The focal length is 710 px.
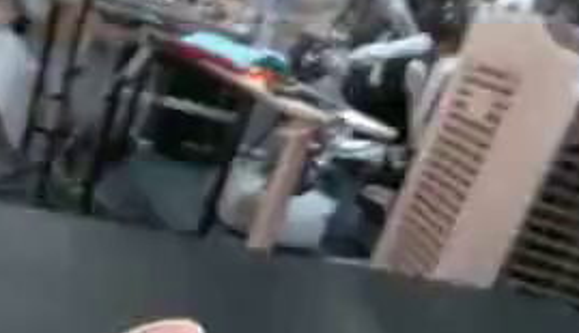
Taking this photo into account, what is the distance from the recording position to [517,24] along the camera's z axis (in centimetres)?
159.2

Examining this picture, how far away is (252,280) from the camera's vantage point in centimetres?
64.6

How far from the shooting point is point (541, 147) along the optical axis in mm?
1467

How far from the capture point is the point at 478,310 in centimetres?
79.8

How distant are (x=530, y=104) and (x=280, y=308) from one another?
3.342 ft

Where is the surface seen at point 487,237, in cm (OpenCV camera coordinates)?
(38.7, 14.8, 151.4)

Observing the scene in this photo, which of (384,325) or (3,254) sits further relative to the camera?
(384,325)

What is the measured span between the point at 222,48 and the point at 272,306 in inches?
61.97

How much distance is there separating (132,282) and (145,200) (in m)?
2.702

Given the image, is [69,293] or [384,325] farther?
[384,325]

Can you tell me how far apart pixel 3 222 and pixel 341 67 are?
2.448m

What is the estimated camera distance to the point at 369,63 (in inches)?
117.46

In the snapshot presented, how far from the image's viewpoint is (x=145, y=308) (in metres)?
0.521

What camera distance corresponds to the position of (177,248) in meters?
0.651

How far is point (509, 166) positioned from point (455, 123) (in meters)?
0.234

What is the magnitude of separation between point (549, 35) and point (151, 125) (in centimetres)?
307.4

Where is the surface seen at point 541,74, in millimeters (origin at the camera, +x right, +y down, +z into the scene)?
(465, -169, 1485)

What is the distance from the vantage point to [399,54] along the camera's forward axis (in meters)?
2.930

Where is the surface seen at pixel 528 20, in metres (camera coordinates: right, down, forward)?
(0.463, -0.285, 1.571)

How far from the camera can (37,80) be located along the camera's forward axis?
3.257m
